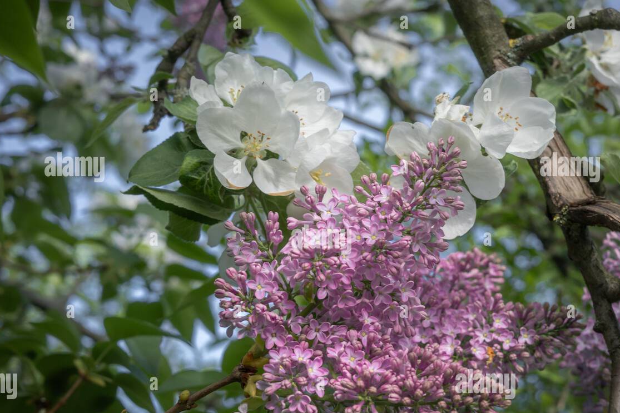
**Question:** What's the depth of the green leaf at (183, 204) in this frame (mm)? No need to be exact. Leave out the unit.
**Answer:** 430

**Question:** What's the range from the camera to pixel (420, 373) (mm)? No need to be exact. Leave out the unit.
**Answer:** 413

**Question:** Pixel (323, 312) is less than 1000 millimeters from camera, true?
**Answer:** yes

**Question:** what is distance of pixel (413, 174) to the camera
[mm] No need to be exact. Leave out the unit.
**Answer:** 408

**Question:** What's the 3D distance pixel (323, 312) to the green leaf at (183, 204) (mm)? No need to be exact. Leave out the unit.
**Answer:** 77

